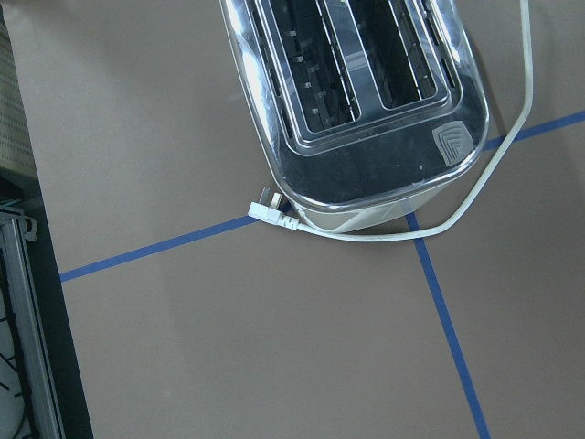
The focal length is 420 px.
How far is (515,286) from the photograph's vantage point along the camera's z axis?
1.408 feet

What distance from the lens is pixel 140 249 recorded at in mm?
474

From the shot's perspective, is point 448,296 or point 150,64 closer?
point 448,296

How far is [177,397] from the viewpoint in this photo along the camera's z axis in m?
0.449

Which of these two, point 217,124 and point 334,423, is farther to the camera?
point 217,124

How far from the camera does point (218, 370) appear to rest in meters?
0.449

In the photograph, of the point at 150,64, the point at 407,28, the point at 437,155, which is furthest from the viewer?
the point at 150,64

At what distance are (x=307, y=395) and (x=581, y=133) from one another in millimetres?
394

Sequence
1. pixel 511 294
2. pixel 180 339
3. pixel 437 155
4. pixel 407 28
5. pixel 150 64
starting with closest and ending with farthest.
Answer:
pixel 437 155, pixel 407 28, pixel 511 294, pixel 180 339, pixel 150 64

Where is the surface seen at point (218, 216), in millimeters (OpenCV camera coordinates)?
(-81, -6, 470)

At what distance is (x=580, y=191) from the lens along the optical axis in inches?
17.06

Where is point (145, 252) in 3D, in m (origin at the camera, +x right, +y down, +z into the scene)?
(-0.163, 0.035, 0.472)

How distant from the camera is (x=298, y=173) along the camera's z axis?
282 mm

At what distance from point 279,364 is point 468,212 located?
9.97 inches

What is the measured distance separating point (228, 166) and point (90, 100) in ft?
0.619

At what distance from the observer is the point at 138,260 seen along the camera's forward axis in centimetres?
47.2

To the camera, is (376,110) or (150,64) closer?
(376,110)

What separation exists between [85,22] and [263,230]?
0.340 metres

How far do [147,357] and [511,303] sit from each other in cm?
38.4

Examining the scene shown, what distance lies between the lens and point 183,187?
47.8cm

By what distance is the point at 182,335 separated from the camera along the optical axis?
0.457m

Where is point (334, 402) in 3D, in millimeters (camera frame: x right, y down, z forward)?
(42, 185, 433)

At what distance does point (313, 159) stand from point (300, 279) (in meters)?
0.199
